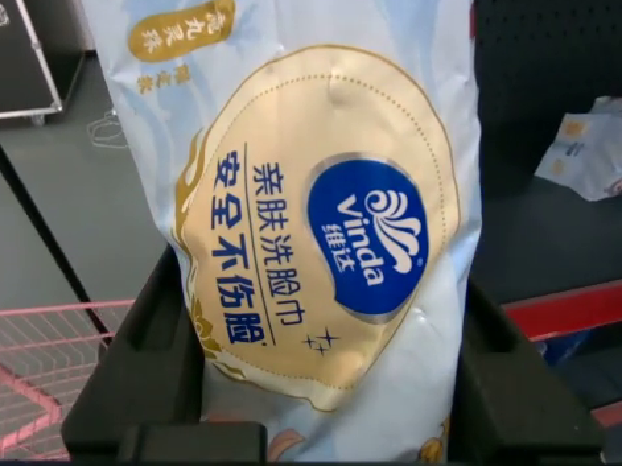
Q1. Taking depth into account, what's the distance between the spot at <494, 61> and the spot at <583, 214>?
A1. Roughly 23.4 centimeters.

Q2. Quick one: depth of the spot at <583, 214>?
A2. Roughly 55.6 centimeters.

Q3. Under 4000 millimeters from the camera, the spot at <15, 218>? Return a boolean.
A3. True

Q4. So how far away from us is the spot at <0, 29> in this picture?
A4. The depth is 195.1 centimeters.

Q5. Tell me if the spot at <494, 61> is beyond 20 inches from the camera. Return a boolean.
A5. True

